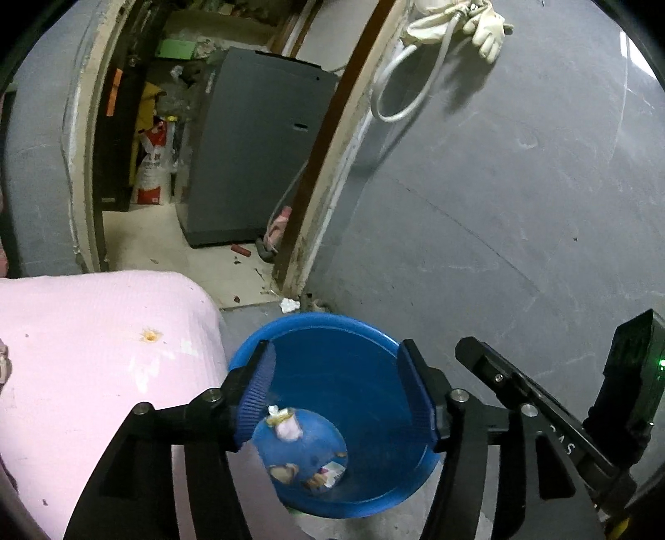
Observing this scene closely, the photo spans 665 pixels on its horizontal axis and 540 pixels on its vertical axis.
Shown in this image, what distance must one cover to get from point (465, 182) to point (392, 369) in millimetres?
474

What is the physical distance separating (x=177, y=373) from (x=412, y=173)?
70.7cm

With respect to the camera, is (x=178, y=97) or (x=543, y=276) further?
(x=178, y=97)

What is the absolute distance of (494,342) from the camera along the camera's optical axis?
509 mm

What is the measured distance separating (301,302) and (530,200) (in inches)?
32.64

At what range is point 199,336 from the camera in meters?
0.171

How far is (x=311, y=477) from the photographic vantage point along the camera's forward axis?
0.366 m

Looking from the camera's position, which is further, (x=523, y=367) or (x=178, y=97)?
(x=178, y=97)

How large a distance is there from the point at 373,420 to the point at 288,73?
1.095 meters

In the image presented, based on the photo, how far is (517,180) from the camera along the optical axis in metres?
0.427

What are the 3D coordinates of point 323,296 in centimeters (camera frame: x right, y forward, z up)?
(-4.4, 102.2, -6.5)

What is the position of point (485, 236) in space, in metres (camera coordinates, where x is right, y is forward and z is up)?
(0.352, 0.512, 0.101)

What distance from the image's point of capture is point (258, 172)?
945 mm

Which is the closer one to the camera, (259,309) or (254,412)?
(254,412)

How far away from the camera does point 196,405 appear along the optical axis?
6.9cm

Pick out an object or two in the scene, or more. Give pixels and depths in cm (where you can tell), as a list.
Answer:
- blue plastic bucket (366, 345): 36.9 cm
- pink-covered table (96, 357)
- grey appliance (254, 150): 86.6 cm
- grey wall (520, 208): 43.5 cm
- crumpled white paper (290, 305): 94.1 cm
- sack (154, 166): 103.2 cm

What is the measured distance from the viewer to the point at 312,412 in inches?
19.23

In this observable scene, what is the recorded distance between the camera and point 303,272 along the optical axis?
93.1cm
